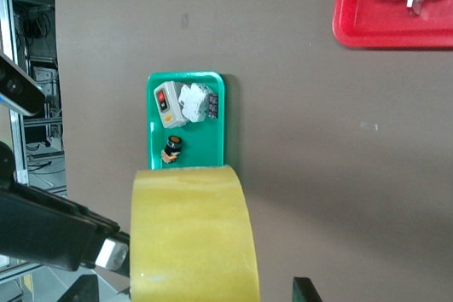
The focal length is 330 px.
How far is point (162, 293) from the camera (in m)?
0.130
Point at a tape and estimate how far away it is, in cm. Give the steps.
Pixel: (193, 264)
Edges: (130, 272), (256, 266)
Span in the image = sqrt((256 - 130)^2 + (272 - 266)^2) = 126 px
Real span ≈ 5.1 cm
Depth = focal length * real span / span in the image = 330 * 5.1 / 126 = 13.4 cm
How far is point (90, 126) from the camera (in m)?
1.146
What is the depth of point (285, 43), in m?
0.600
